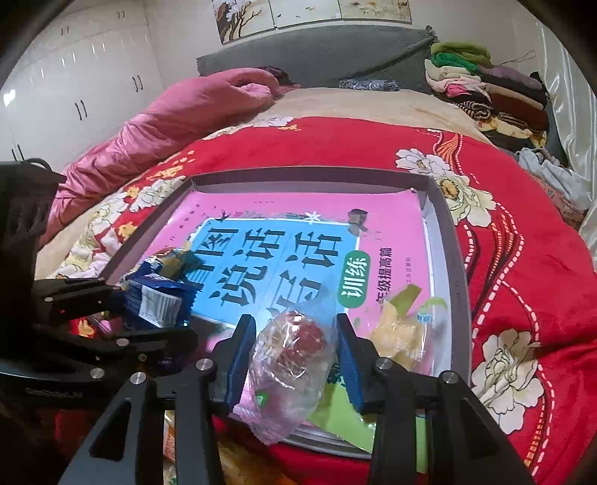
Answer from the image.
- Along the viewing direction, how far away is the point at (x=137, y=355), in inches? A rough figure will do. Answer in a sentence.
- The range from the camera to the point at (x=137, y=355) is 4 inches.
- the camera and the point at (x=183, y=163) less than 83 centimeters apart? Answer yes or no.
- Yes.
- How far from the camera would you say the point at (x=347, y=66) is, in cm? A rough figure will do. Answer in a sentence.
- Relative to the camera, the point at (x=347, y=66) sits at a depth of 128 centimeters.
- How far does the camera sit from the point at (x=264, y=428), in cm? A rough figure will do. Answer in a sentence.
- Measured from the camera, the point at (x=264, y=428) is 9 centimeters away.
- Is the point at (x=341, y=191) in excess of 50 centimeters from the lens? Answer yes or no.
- No.
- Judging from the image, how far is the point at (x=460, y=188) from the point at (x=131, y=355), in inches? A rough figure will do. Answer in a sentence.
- The 3D distance between the point at (x=460, y=188) and the point at (x=131, y=355) comes to 13 inches.
